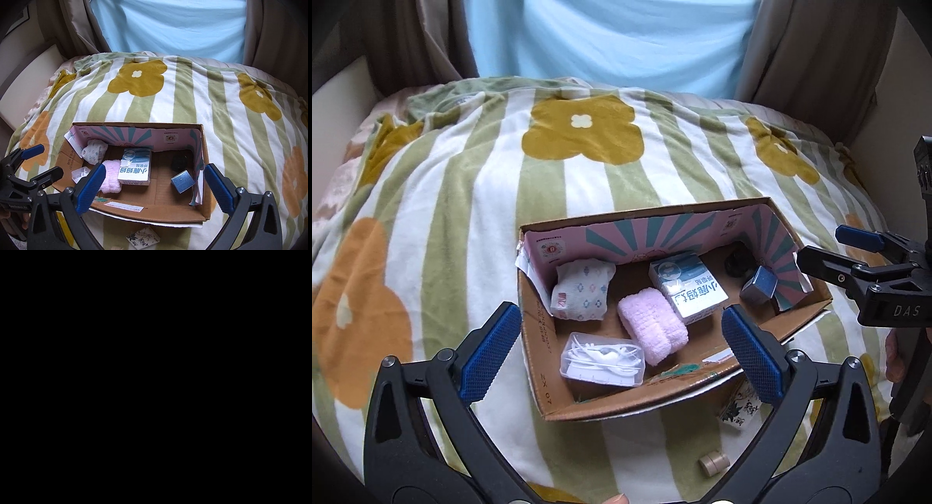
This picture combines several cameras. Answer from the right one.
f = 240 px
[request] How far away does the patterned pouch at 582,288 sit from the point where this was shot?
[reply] 0.240 metres
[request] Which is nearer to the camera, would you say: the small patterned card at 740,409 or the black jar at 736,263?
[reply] The small patterned card
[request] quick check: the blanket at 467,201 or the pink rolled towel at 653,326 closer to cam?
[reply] The pink rolled towel
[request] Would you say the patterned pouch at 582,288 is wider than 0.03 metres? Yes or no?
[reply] Yes
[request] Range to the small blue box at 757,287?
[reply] 0.263 metres
